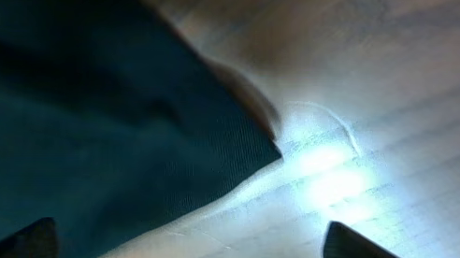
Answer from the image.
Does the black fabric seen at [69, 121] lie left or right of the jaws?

left

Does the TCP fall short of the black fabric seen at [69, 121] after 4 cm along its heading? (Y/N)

Y

